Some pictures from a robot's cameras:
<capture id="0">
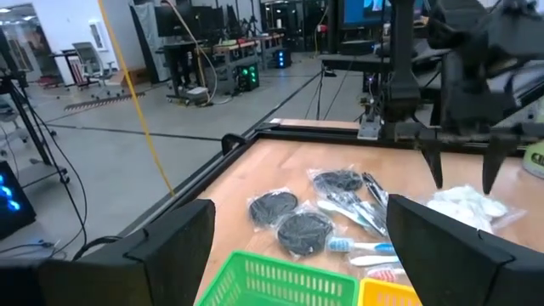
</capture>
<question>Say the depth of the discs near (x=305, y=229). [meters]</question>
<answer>~0.42 metres</answer>
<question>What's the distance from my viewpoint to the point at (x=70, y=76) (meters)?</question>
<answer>~5.50 metres</answer>
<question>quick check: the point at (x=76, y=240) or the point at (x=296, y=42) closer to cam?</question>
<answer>The point at (x=76, y=240)</answer>
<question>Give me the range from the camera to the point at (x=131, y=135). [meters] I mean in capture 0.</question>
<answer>~3.55 metres</answer>
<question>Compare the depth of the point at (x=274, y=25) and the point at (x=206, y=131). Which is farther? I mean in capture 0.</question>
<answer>The point at (x=274, y=25)</answer>
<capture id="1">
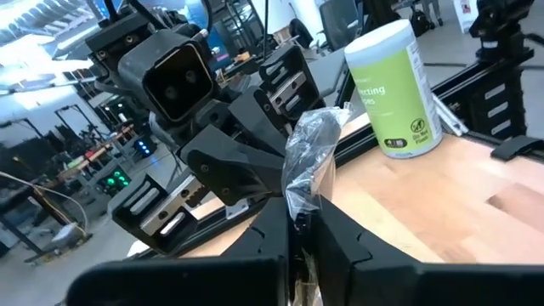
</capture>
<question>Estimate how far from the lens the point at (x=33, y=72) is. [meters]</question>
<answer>~4.79 metres</answer>
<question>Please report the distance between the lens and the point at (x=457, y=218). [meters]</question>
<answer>~0.34 metres</answer>
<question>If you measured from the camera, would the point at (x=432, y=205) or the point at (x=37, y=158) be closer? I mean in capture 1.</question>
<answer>The point at (x=432, y=205)</answer>
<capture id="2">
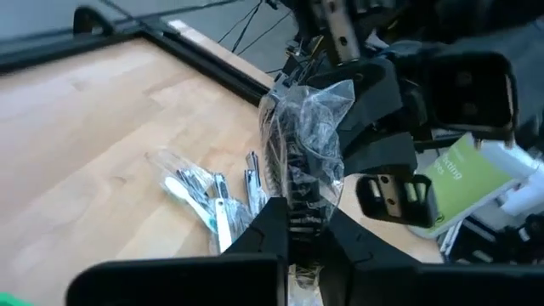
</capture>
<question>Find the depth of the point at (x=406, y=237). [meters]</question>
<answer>~0.50 metres</answer>
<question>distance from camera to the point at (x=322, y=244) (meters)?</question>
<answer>~0.08 metres</answer>
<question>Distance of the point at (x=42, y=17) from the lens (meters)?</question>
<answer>~1.84 metres</answer>
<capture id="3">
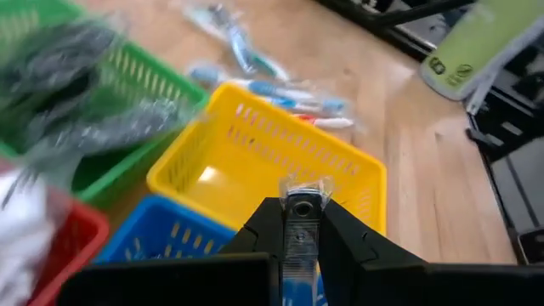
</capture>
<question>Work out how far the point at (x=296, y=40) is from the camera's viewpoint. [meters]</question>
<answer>~0.43 metres</answer>
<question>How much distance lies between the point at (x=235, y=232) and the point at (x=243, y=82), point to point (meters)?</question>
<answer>~0.20 metres</answer>
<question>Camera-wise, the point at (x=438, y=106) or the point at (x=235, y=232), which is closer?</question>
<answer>The point at (x=235, y=232)</answer>
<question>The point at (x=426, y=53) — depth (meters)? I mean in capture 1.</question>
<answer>~3.45 metres</answer>
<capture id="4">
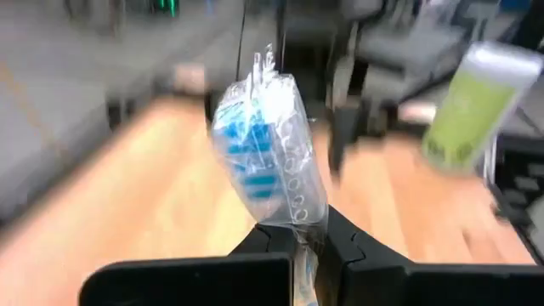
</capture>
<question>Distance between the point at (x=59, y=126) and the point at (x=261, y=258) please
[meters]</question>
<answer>~2.48 metres</answer>
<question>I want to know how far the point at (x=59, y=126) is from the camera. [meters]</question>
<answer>~1.96 metres</answer>
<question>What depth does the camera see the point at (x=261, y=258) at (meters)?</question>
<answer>~0.03 metres</answer>
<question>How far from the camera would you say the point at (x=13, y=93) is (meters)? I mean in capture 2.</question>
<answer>~0.33 metres</answer>
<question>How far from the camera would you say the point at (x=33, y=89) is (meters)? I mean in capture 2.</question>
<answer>~0.35 metres</answer>
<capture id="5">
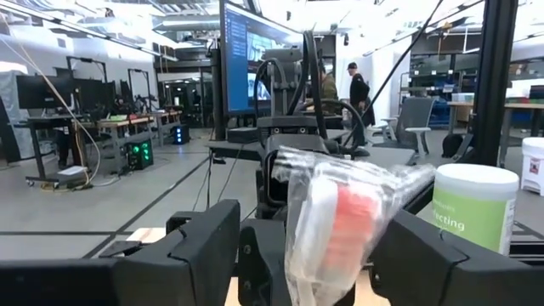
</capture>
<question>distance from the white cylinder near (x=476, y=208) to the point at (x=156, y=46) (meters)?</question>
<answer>~6.15 metres</answer>
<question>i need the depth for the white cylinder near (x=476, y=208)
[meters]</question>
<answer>~0.39 metres</answer>
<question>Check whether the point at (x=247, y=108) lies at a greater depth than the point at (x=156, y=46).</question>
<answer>No</answer>
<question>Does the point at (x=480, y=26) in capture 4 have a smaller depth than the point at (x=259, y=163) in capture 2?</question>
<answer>No</answer>
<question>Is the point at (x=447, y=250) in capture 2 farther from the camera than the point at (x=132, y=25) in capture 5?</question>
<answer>No</answer>
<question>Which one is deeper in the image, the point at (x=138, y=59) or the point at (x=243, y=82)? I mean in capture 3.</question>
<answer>The point at (x=243, y=82)</answer>
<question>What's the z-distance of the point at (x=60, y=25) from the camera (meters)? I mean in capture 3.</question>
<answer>~0.17 metres</answer>
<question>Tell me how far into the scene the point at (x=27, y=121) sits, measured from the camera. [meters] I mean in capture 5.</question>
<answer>~3.56 metres</answer>
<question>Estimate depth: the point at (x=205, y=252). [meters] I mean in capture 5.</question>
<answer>~0.07 metres</answer>
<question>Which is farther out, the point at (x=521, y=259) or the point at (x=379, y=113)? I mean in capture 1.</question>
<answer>The point at (x=379, y=113)</answer>
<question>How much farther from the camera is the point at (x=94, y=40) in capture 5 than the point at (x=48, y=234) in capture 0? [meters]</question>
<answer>3.02 metres</answer>
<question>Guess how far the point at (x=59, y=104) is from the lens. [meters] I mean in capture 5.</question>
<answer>~3.79 metres</answer>
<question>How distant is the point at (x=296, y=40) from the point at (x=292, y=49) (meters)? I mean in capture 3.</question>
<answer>~0.03 metres</answer>
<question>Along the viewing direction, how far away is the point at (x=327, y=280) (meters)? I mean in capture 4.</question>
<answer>~0.07 metres</answer>
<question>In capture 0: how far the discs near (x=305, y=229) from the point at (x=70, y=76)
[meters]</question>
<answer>~6.78 metres</answer>
